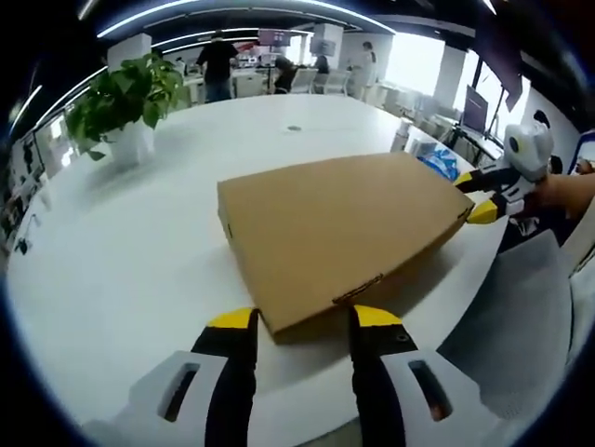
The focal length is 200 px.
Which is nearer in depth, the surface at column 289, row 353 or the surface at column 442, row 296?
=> surface at column 289, row 353
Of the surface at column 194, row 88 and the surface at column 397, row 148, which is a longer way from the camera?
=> surface at column 194, row 88
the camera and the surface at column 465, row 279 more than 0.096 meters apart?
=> Yes.
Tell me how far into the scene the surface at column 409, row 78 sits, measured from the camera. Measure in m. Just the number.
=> 3.49
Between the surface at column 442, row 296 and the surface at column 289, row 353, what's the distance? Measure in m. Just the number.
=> 0.21
